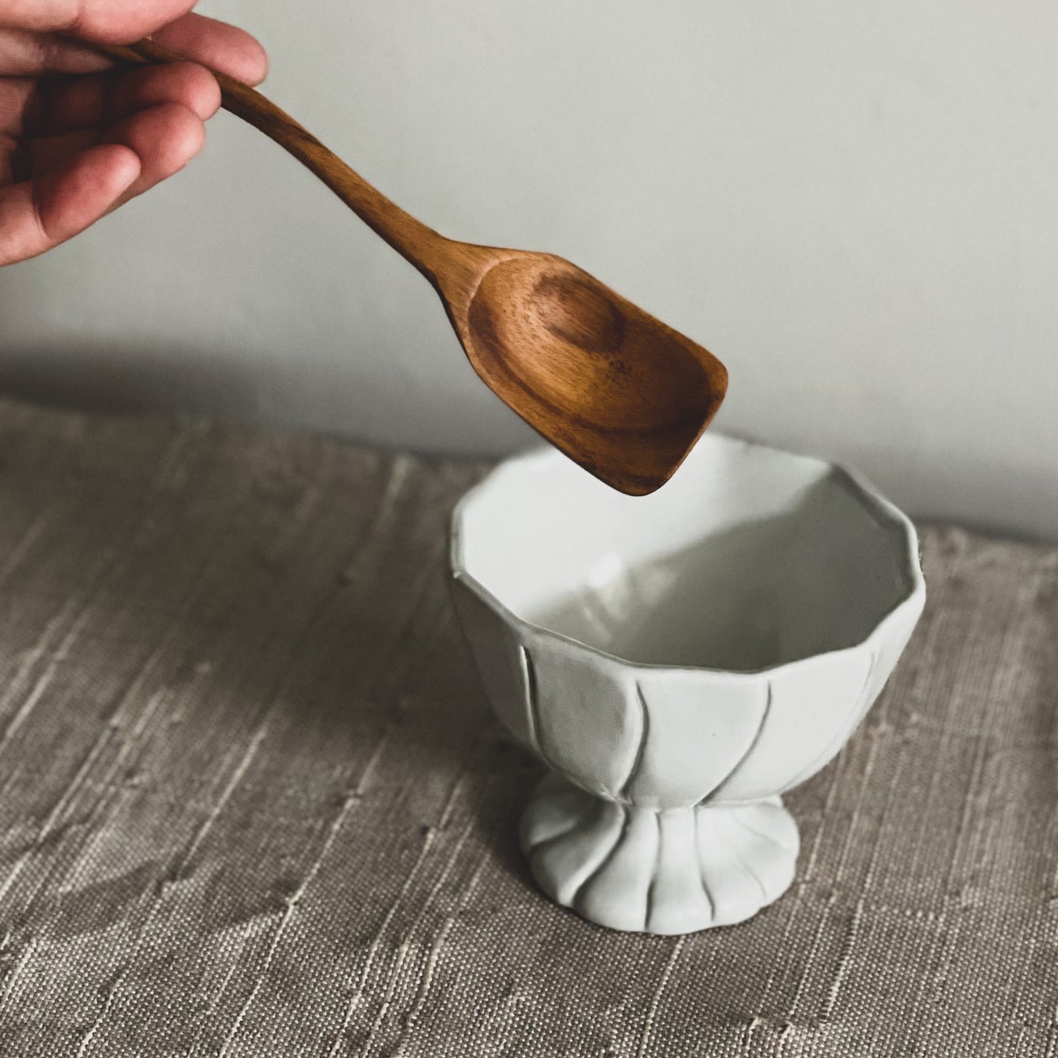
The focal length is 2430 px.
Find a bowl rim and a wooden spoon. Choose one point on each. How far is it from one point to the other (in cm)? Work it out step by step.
Bowl rim: pixel (699, 673), depth ≈ 50.2 cm
Wooden spoon: pixel (528, 322), depth ≈ 55.2 cm
Gap across the image ≈ 8.0 cm
Depth gap = 55.2 − 50.2 = 5.0 cm
Distance = √(gap across the image² + depth gap²) = √(8.0² + 5.0²) = 9.4 cm
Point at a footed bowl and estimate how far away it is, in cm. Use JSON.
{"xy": [679, 662], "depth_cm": 58.7}
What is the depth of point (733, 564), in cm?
58.9
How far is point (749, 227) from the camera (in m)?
0.666
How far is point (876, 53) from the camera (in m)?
0.626
